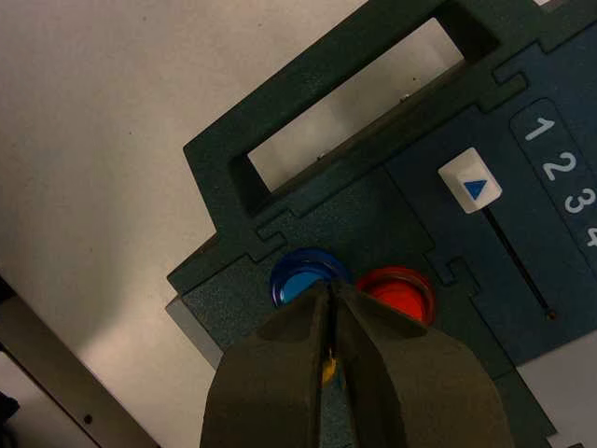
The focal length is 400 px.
The z-distance from the camera to the red button seen at (399, 287) is 14.7 centimetres.
The distance from the red button seen at (399, 287) to the surface at (159, 387) is 22.3 centimetres.
The segment joining the surface at (16, 144) and the blue button seen at (297, 276) has a length of 21.9 centimetres.
